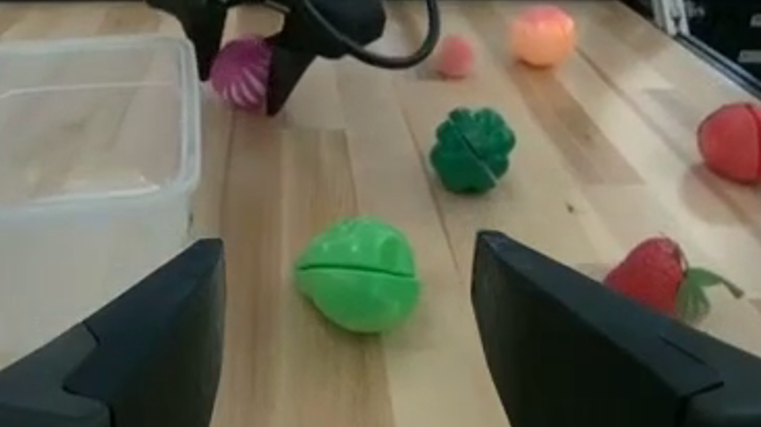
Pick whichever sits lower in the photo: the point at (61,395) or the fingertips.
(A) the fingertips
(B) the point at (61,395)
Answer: B
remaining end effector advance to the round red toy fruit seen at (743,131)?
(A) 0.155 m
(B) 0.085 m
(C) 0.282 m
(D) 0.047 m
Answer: C
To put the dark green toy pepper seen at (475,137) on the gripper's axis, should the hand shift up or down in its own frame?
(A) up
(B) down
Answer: B
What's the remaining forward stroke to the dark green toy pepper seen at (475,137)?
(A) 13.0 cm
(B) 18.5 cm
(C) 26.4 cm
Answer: C
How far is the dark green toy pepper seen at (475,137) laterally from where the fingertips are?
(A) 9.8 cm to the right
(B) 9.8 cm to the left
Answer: A
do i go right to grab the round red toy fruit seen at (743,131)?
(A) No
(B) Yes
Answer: B
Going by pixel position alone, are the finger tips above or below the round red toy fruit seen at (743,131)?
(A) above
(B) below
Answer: B
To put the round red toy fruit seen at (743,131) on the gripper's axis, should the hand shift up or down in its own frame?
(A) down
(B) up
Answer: A
